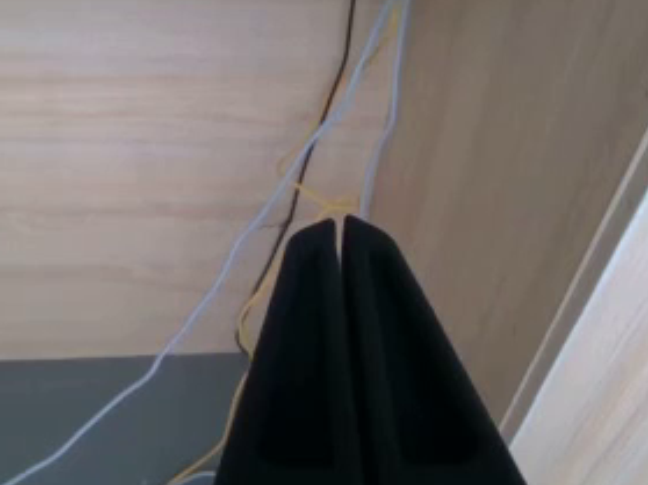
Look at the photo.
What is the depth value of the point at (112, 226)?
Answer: 102.2 cm or so.
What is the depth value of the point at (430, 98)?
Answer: 77.2 cm or so.
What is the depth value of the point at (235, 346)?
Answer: 122.9 cm or so.
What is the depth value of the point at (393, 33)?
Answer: 83.6 cm or so.
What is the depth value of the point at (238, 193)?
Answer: 101.0 cm or so.
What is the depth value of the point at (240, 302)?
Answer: 115.8 cm or so.
